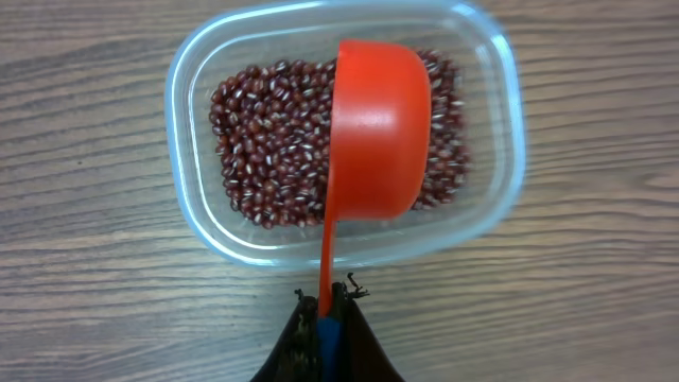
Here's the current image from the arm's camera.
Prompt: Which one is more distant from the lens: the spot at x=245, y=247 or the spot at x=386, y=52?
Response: spot at x=245, y=247

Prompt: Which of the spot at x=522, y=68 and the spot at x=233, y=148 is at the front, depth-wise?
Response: spot at x=233, y=148

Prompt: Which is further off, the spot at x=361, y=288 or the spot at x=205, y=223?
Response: spot at x=361, y=288

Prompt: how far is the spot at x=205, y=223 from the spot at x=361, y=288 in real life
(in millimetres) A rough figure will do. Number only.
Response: 118

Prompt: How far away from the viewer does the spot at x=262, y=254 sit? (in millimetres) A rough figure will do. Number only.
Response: 151

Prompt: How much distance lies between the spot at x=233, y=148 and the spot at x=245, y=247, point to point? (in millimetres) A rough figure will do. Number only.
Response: 61

